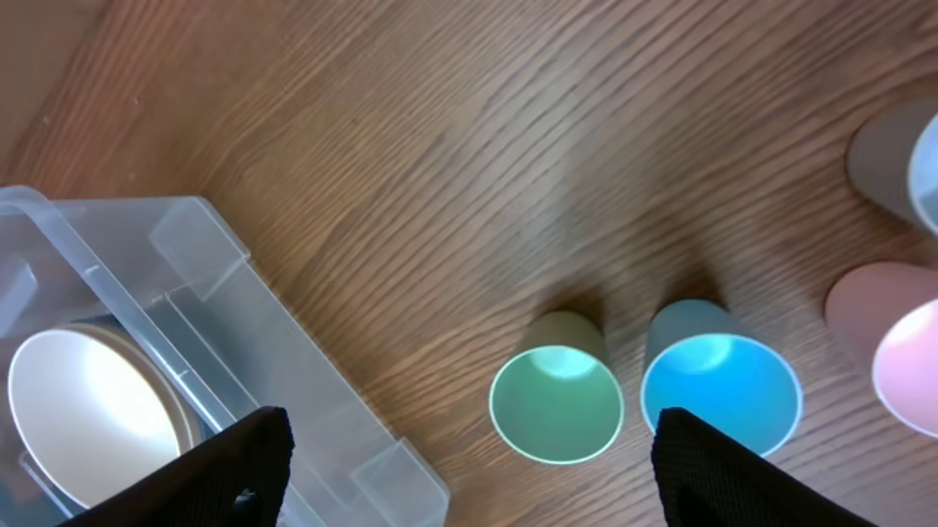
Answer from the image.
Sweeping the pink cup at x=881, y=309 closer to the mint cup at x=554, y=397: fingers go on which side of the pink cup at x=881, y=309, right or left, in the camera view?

right

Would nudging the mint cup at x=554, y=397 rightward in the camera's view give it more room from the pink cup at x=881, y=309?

no

